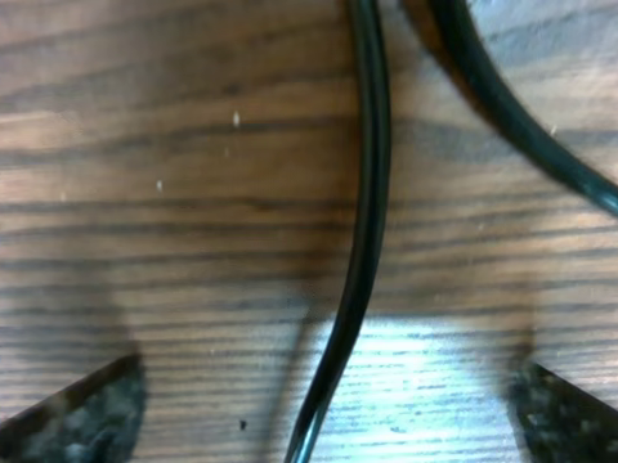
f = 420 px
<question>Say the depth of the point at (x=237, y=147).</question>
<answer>Roughly 0.074 m.</answer>
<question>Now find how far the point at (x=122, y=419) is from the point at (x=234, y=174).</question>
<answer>I'd say 0.057 m.</answer>
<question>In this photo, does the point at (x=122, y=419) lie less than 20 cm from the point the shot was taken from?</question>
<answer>Yep.</answer>
